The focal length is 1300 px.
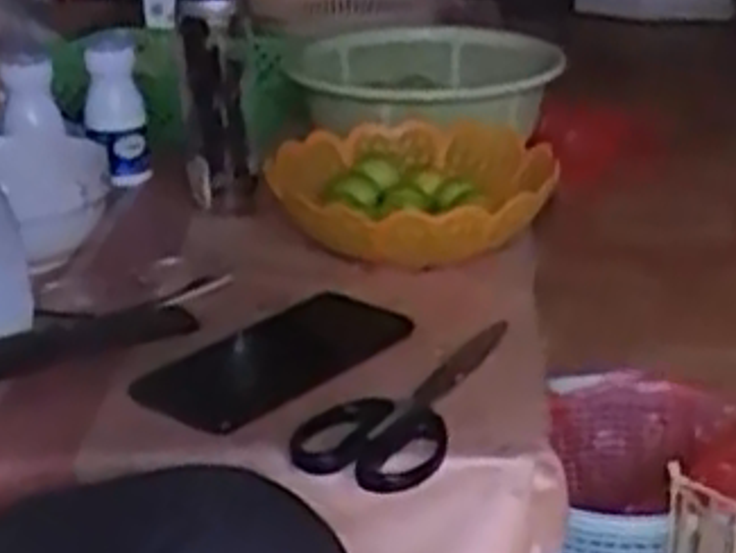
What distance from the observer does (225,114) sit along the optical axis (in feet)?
3.203

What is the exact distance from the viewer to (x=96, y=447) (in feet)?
2.191

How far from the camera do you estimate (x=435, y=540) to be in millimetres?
657

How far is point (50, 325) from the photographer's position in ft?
2.584

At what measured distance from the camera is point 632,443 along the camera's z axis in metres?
1.180

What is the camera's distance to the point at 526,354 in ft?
2.470

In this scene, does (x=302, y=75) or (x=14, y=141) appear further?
(x=302, y=75)

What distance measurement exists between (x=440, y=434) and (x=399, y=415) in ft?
0.103

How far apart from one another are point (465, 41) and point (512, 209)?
350 mm

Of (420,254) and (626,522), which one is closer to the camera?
(420,254)

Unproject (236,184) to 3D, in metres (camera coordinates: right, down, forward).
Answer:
(-0.096, -0.067, 0.963)

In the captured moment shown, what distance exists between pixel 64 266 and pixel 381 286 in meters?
0.209

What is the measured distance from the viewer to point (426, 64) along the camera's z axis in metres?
1.238

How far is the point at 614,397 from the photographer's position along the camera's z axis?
1.164 m

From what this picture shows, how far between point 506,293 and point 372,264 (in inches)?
3.52

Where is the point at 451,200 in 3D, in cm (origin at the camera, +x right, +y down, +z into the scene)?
(5.7, -5.2, 88.6)

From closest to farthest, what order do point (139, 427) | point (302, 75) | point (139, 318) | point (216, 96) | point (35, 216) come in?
1. point (139, 427)
2. point (139, 318)
3. point (35, 216)
4. point (216, 96)
5. point (302, 75)

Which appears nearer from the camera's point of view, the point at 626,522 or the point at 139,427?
the point at 139,427

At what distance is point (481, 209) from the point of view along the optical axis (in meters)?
0.858

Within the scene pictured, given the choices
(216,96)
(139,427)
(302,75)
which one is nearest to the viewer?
(139,427)

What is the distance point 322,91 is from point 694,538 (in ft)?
1.524

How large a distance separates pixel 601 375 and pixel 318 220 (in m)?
0.425

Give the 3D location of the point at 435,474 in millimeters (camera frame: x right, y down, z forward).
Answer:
(34, 99, 645)
